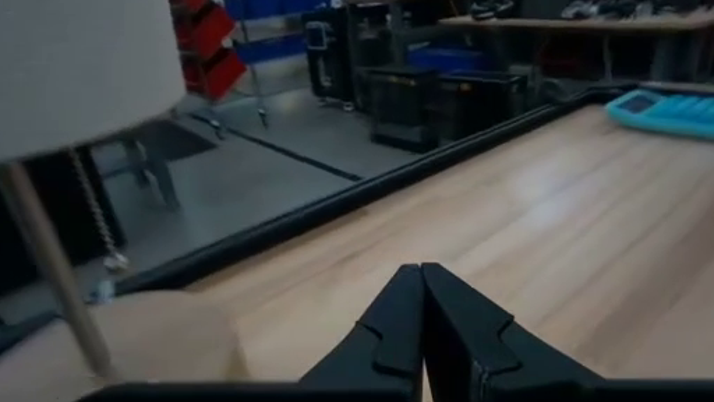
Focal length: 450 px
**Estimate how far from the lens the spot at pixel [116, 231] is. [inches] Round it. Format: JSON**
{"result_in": 88}

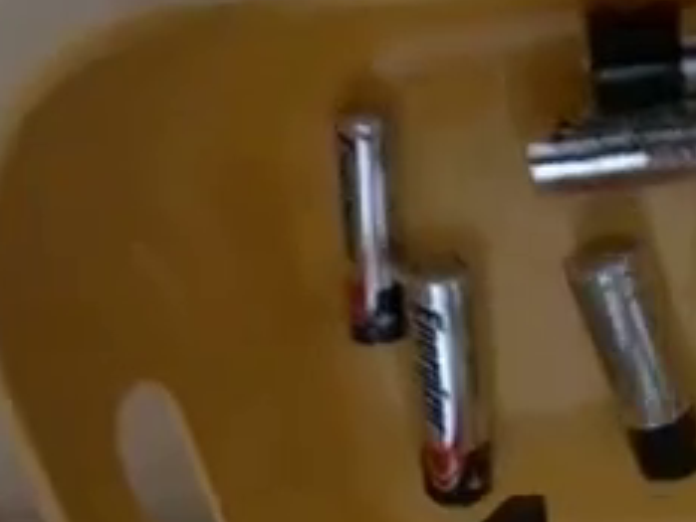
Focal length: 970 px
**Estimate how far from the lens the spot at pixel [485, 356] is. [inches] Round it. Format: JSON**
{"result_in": 7}

